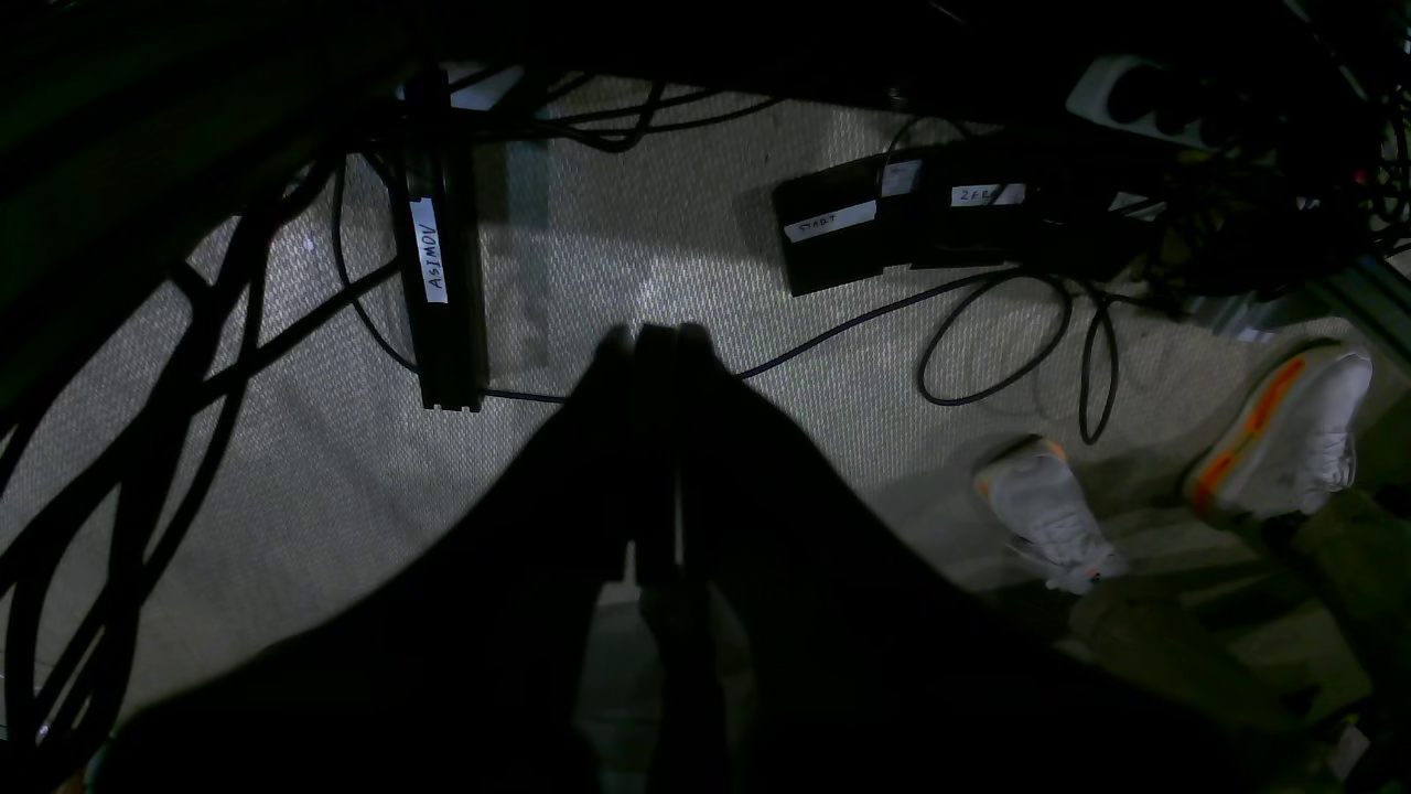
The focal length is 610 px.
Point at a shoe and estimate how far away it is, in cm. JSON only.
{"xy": [1026, 483], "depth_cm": 75.7}
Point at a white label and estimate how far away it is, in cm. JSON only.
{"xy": [423, 216], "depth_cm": 47.2}
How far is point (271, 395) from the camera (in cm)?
56.6
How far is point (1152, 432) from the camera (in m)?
0.764
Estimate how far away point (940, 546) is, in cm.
87.4
